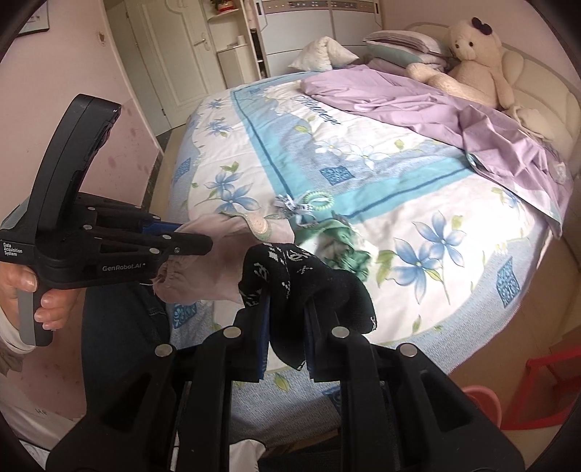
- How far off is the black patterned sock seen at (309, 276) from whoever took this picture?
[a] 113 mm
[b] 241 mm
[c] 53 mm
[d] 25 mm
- [a]
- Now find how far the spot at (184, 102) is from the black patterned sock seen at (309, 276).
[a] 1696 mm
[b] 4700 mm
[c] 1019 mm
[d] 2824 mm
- [d]
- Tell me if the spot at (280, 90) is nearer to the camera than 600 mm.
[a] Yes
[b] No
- [b]
